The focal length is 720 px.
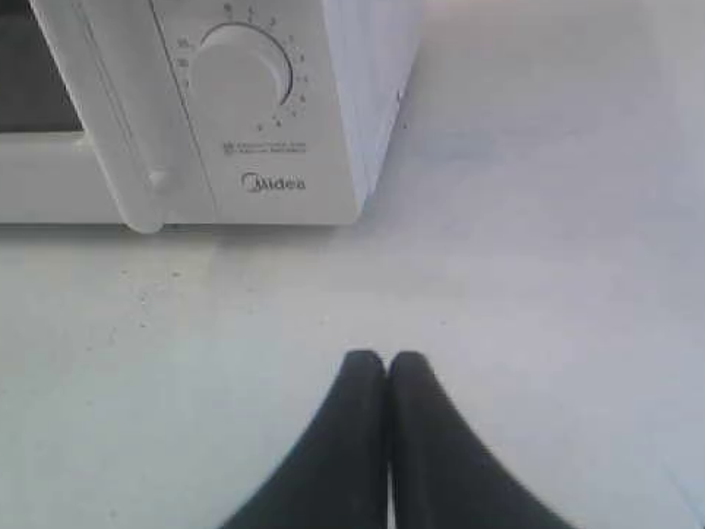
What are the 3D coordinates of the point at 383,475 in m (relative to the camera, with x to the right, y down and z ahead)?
(0.004, 0.026, 0.092)

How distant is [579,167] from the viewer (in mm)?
398

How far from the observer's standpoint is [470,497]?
7.5 cm

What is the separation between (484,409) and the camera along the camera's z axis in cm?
28.5

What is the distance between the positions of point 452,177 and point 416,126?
69 mm

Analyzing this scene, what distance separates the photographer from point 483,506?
7.3 cm

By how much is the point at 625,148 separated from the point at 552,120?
5.4 centimetres

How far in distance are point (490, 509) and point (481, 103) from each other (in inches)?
16.94

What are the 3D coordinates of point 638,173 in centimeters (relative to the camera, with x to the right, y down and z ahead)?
(15.5, -4.9, 38.4)

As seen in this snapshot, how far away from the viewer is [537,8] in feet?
1.95

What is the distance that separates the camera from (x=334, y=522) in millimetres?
72

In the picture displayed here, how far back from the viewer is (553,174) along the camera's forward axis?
39.7 cm

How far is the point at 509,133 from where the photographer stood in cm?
43.8

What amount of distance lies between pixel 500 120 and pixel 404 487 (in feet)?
1.30
